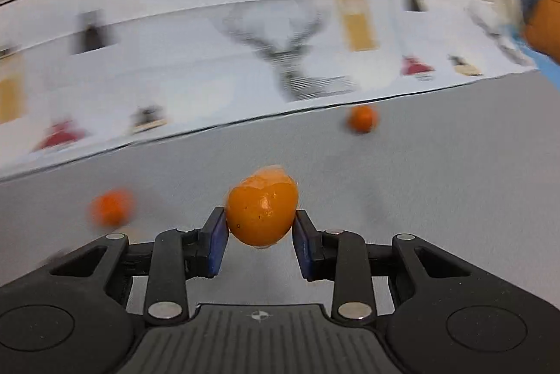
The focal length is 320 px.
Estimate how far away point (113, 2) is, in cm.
41.3
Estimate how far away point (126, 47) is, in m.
0.431
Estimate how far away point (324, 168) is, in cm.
33.8
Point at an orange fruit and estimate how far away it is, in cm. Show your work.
Position in the image: (262, 212)
Edge pixels: (233, 234), (293, 180)
Size in the image = √((293 − 233)² + (234 − 180)²) = 81 px
Physical size ≈ 3.3 cm
Distance from the camera = focal length × physical size ÷ size in the image = 320 × 3.3 ÷ 81 = 13.0 cm
